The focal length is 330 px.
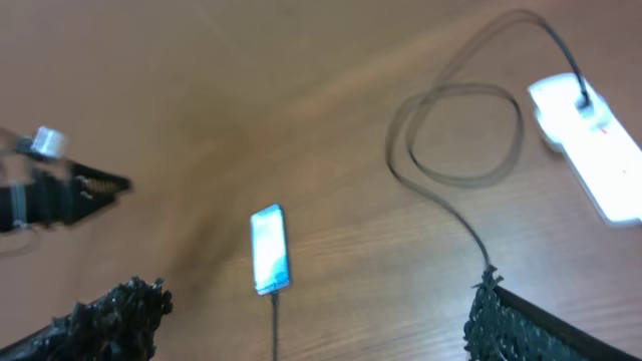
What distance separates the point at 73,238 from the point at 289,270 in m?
0.934

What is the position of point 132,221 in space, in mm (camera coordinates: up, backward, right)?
(-124, -947, -542)

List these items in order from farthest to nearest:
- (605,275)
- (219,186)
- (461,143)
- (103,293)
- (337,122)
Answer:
(103,293), (219,186), (337,122), (461,143), (605,275)

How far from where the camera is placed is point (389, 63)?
68.3 centimetres

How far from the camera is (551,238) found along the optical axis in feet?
1.317

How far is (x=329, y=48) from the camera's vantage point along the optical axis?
2.296 feet

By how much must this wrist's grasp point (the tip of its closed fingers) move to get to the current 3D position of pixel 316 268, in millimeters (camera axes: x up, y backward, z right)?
(-118, -461, -3)

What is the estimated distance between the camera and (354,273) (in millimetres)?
516

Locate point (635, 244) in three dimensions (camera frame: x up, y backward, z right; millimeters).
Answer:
(-73, -360, 353)

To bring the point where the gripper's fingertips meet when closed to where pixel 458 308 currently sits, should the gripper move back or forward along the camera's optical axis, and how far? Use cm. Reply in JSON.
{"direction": "forward", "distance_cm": 32.6}

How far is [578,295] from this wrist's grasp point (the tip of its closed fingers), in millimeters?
412

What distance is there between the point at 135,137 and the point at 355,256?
743mm

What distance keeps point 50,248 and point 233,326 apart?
3.131ft

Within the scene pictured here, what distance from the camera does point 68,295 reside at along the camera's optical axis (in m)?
0.949

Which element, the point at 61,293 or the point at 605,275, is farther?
the point at 61,293

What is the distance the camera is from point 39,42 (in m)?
0.667

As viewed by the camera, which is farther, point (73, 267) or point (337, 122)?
point (73, 267)

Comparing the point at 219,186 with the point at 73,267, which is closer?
the point at 219,186

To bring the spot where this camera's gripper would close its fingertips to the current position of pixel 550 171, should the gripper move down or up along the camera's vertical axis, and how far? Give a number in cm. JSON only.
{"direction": "up", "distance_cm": 4.4}

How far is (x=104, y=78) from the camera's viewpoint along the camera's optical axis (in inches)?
29.49

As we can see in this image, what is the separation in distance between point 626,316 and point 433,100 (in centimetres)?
39.2

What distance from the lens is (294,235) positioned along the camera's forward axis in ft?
2.006

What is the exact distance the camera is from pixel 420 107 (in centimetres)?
59.0

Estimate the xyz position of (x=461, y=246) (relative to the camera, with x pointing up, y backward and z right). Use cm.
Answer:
(-9.4, -45.2, 20.0)

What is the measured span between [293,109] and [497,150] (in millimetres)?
460

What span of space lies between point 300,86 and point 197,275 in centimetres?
49.0

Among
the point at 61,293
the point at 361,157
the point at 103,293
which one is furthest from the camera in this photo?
the point at 61,293
